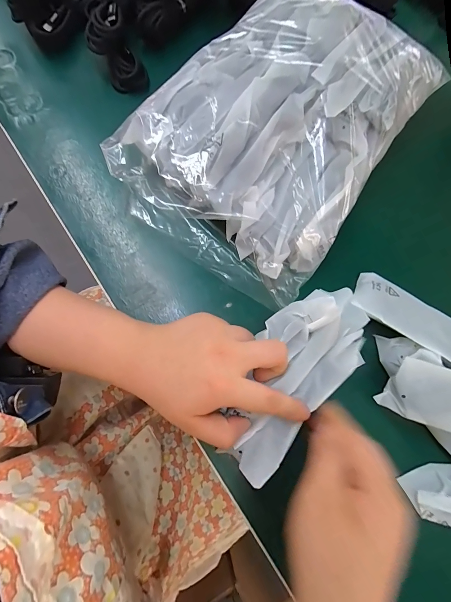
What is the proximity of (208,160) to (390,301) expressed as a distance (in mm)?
200

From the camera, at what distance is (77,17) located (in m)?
0.30

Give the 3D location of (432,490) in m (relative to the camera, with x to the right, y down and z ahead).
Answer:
(0.166, 0.151, 0.249)

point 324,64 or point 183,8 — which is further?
point 183,8

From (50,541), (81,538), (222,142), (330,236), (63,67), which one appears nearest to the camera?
(50,541)

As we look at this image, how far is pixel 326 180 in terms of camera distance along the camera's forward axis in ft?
0.89

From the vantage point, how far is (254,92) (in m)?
0.24

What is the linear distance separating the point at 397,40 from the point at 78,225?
36.2 cm

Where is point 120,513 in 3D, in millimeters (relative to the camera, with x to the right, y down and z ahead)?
(-106, 212, 294)

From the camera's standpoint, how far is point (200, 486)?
0.39 m

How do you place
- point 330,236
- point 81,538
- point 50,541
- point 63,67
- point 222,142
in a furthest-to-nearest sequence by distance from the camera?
point 63,67
point 330,236
point 222,142
point 81,538
point 50,541

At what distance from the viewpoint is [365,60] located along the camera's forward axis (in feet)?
0.88

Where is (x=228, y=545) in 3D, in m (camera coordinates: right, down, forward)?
(0.003, 0.355, 0.439)

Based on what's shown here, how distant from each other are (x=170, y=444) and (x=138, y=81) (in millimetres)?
461

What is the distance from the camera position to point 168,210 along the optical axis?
28.9cm

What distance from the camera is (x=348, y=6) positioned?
0.27 m

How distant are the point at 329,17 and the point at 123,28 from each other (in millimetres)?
204

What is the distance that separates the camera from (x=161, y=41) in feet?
1.10

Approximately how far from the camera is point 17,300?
0.20 meters

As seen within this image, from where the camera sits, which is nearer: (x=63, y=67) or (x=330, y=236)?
(x=330, y=236)

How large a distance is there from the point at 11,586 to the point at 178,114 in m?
0.32

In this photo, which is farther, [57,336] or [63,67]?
[63,67]

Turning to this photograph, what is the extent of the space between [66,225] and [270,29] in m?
0.27
